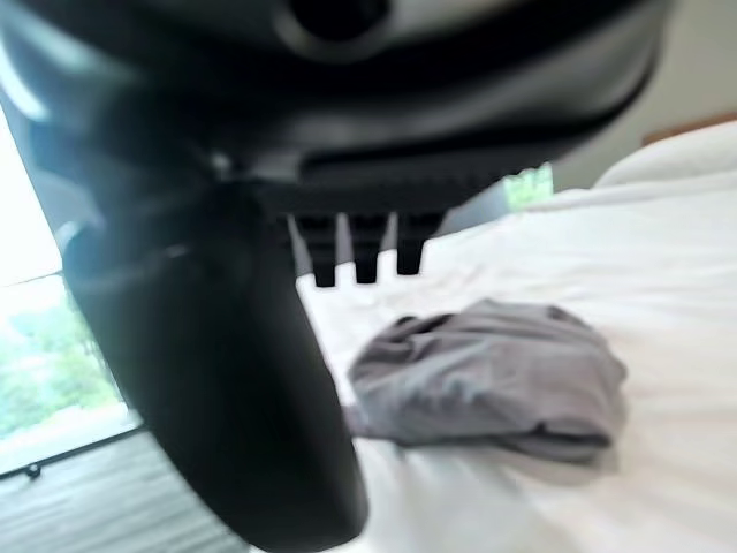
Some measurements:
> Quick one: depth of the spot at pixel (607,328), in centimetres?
33.6
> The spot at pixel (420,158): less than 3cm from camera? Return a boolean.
False
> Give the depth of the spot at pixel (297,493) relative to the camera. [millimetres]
71
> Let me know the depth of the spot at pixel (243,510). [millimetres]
68
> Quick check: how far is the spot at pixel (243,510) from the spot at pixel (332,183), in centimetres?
6.6
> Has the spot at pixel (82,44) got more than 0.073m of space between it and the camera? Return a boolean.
False
